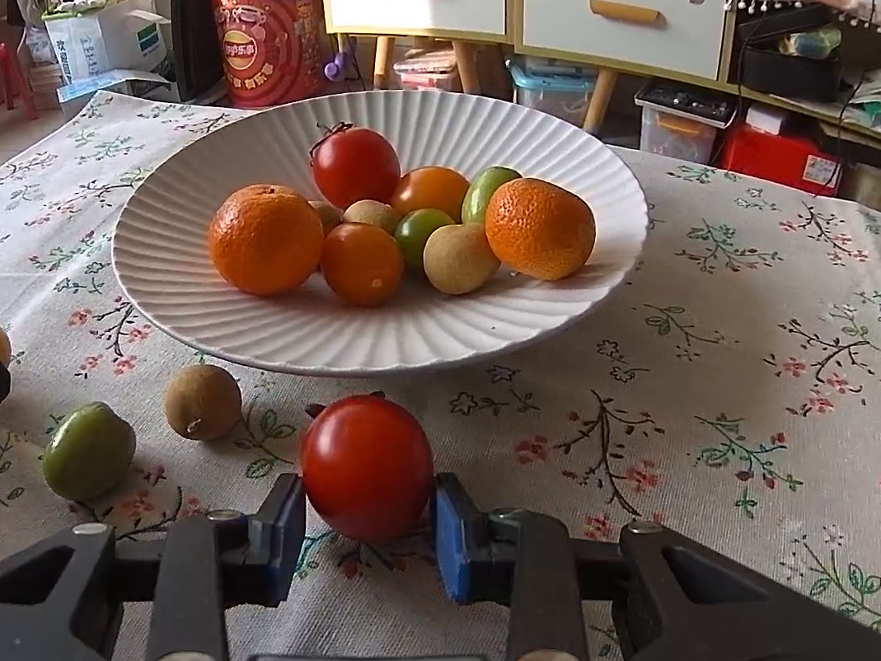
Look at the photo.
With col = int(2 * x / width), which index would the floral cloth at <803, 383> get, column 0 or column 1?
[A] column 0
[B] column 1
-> B
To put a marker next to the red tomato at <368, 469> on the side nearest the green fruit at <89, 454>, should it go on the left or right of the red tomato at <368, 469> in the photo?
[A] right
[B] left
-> B
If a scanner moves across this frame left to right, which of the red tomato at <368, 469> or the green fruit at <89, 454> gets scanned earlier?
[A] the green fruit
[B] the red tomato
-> A
